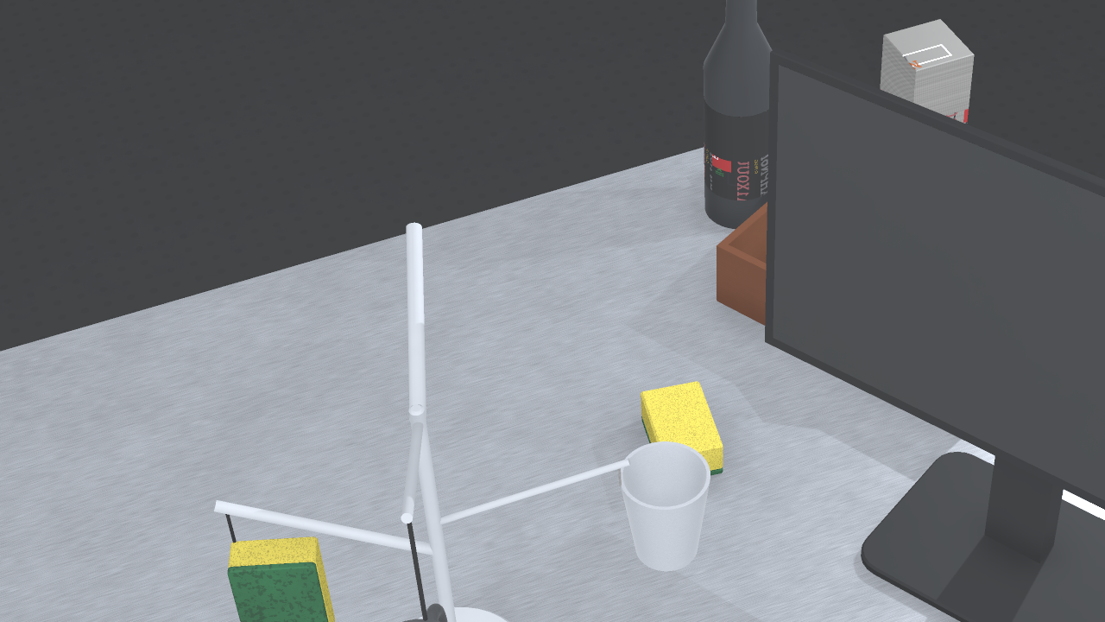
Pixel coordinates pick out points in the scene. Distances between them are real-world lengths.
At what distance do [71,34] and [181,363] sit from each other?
6.708 ft

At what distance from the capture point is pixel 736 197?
2060 mm

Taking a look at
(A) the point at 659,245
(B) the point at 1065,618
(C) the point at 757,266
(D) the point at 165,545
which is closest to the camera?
(B) the point at 1065,618

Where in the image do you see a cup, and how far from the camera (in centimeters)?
(666,486), 158.6 centimeters

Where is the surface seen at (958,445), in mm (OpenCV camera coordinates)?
(381, 126, 1845)

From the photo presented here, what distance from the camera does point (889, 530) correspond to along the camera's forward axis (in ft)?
5.779

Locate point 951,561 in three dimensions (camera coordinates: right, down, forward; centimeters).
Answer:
(35.2, 22.0, 173.2)

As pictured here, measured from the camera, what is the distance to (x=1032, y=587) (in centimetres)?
170.6

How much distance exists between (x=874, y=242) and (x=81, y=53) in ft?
8.325

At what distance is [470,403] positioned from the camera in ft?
6.312

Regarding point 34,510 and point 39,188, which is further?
point 39,188

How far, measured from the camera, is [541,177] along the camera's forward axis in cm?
344.9

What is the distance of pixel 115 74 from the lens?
3755 millimetres

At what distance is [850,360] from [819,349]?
3.3 cm

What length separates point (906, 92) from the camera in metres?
2.011

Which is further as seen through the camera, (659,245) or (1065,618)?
(659,245)

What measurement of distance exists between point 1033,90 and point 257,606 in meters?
2.355

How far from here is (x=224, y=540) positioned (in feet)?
5.952
